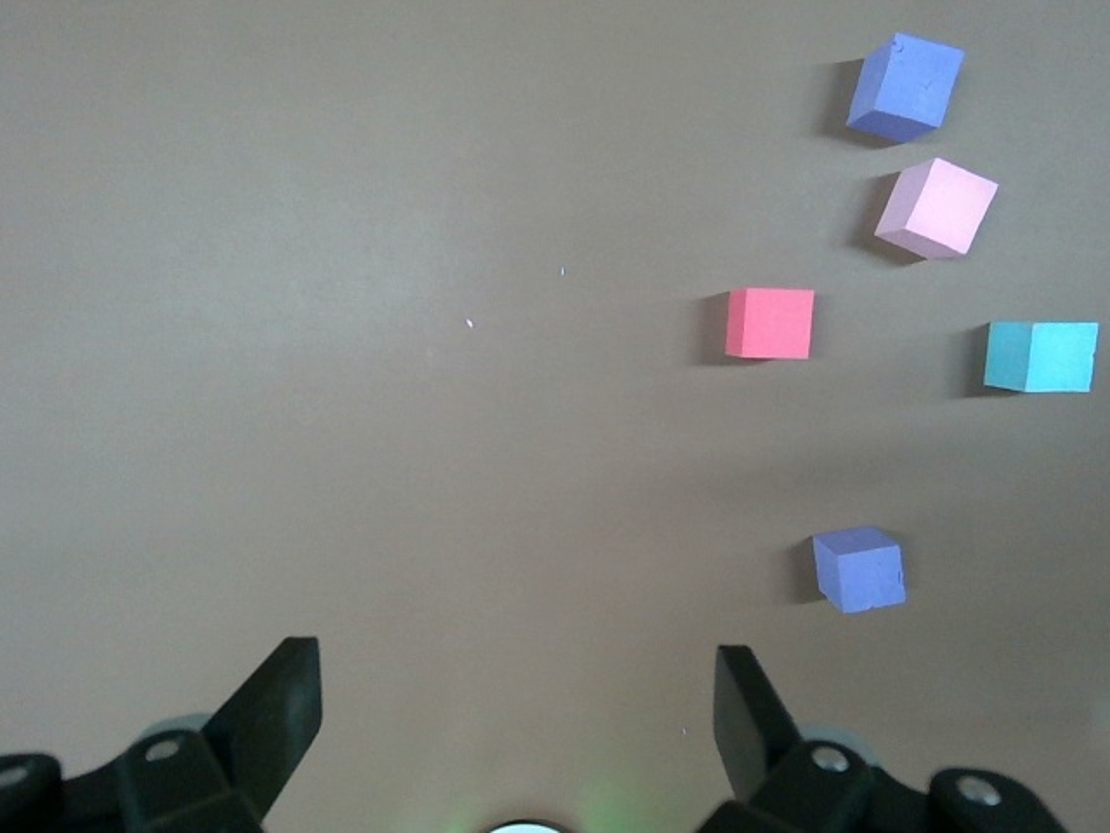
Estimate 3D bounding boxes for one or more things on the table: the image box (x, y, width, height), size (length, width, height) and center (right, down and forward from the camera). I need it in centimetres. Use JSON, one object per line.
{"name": "blue cube", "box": [848, 33, 116, 109], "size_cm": [7.2, 7.0, 5.9], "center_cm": [29.7, -28.1, 58.5]}
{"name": "light pink cube", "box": [876, 158, 121, 101], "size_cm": [7.3, 6.9, 6.1], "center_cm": [33.2, -18.2, 59.8]}
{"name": "light pink cube", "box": [725, 288, 90, 71], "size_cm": [6.9, 6.1, 6.0], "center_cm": [18.9, -8.5, 61.3]}
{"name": "blue cube", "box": [813, 528, 94, 85], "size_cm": [6.9, 6.5, 5.8], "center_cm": [29.0, 14.5, 64.9]}

